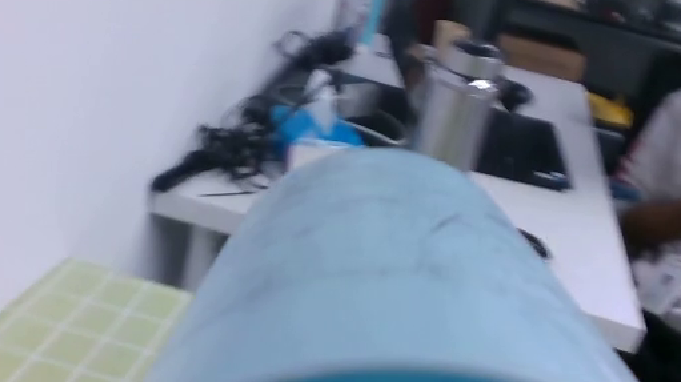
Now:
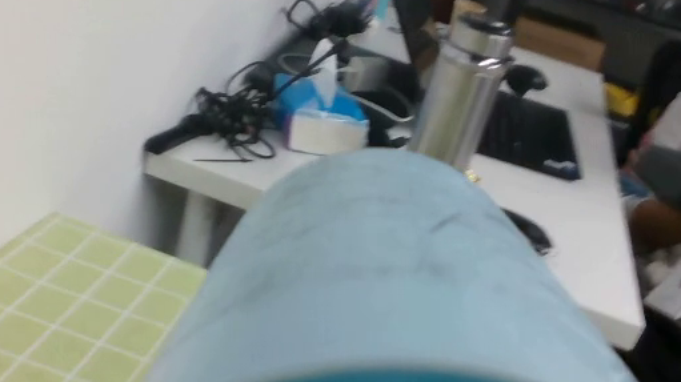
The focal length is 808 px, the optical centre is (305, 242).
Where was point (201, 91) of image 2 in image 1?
[202, 127]
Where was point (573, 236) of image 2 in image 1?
[568, 244]
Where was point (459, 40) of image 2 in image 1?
[452, 64]
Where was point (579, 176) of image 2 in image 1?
[569, 185]
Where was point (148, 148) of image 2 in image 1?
[154, 187]
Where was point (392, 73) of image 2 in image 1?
[384, 98]
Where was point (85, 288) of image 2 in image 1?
[105, 327]
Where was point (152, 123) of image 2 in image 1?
[156, 162]
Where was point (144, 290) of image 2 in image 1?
[162, 326]
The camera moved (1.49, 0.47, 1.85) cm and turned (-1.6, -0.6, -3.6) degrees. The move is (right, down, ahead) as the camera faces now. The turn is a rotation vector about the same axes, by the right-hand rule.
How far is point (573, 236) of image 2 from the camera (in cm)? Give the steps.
Same point in image 1: (568, 244)
Lens distortion: small
Without the rotation = (568, 244) rotated by (1.6, 0.6, 3.6) degrees = (577, 238)
Parallax in x = 577 - 573 = 4 px, too small to triangulate
Depth ≈ 87.9 cm
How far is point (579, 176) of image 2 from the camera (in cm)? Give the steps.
Same point in image 1: (569, 185)
Lens distortion: small
Without the rotation = (569, 185) rotated by (1.6, 0.6, 3.6) degrees = (583, 179)
Parallax in x = 583 - 579 = 4 px, too small to triangulate
Depth ≈ 102.2 cm
